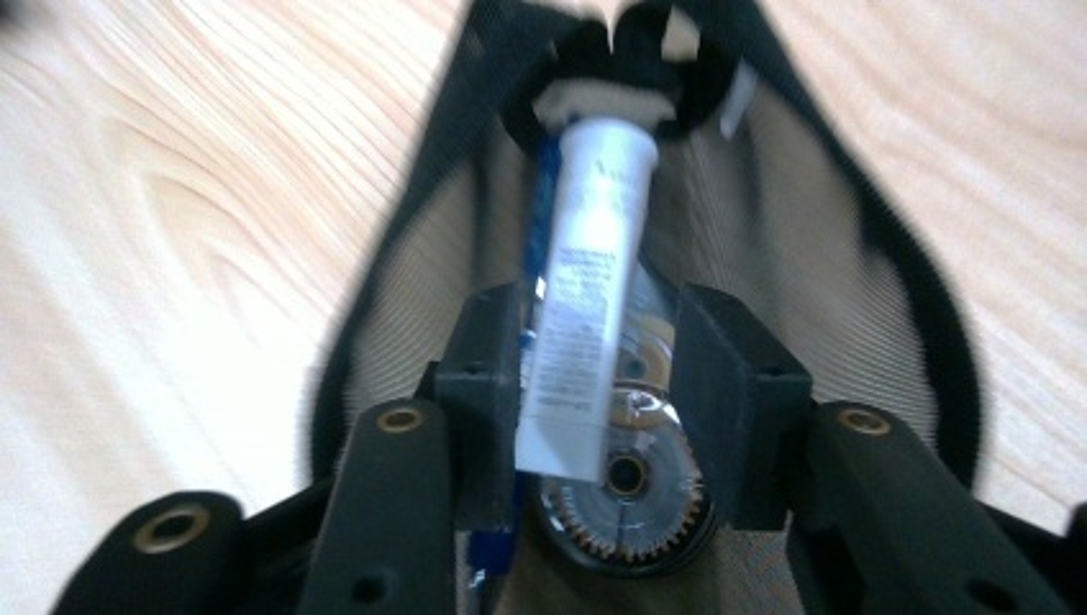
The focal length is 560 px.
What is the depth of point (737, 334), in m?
0.083
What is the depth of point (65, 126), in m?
0.197
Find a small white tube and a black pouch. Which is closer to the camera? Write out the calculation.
Small white tube: at (608, 149), depth ~ 14.0 cm
Black pouch: at (775, 226), depth ~ 17.0 cm
Compare the depths: 14.0 < 17.0
Answer: small white tube
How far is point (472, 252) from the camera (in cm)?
17.2
